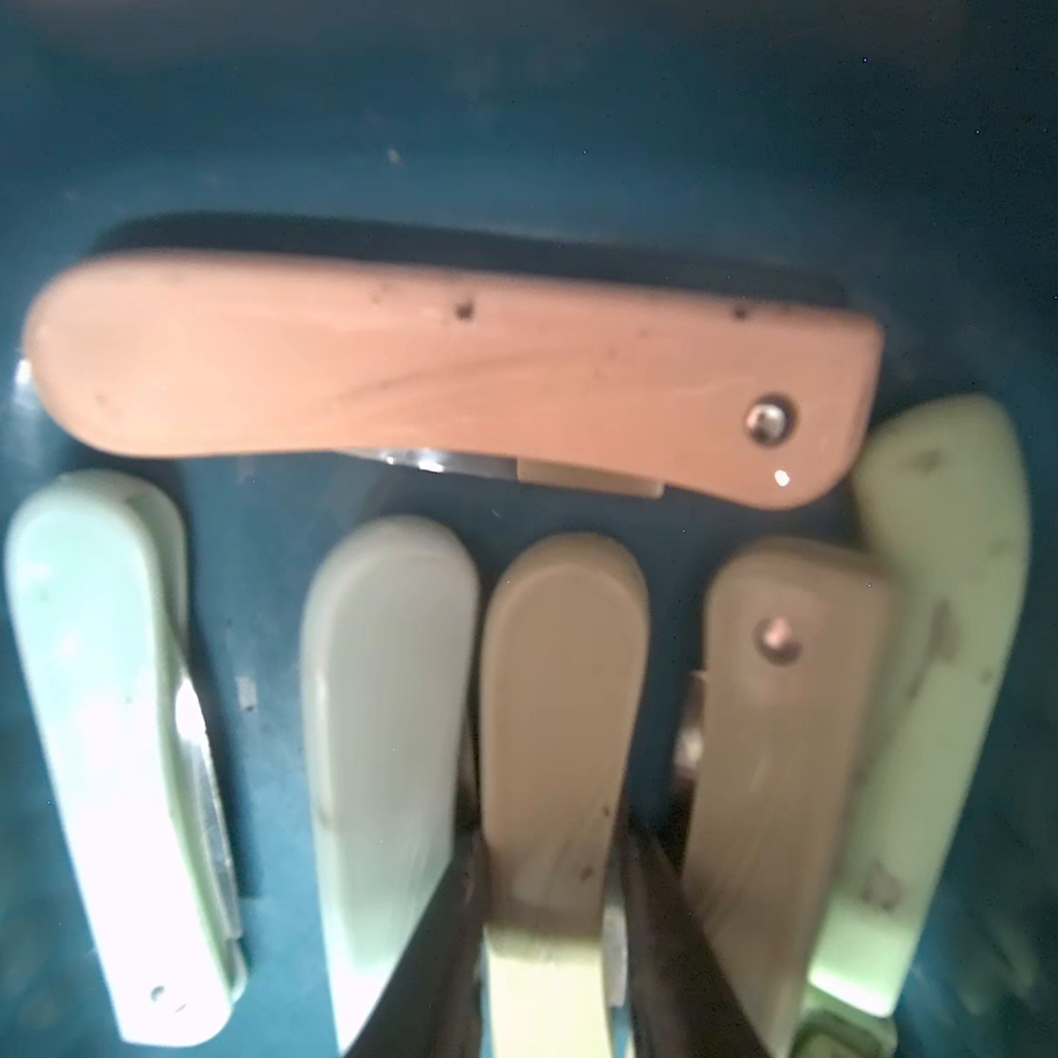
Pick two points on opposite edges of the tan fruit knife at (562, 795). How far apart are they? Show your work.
True size ~ 2.0 cm
Endpoints: (480, 793), (620, 797)
Apparent size = sqrt((620 - 480)**2 + (797 - 793)**2) = 140 px
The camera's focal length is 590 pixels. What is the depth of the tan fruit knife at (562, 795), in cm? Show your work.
Depth = focal length * true size / apparent size = 590 * 2.0 / 140 = 8.4 cm
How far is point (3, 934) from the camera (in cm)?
10.0
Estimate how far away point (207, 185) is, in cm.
7.2
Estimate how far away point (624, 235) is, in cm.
7.1
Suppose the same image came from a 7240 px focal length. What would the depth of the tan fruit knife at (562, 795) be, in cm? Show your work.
Depth = focal length * true size / apparent size = 7240 * 2.0 / 140 = 103.4 cm
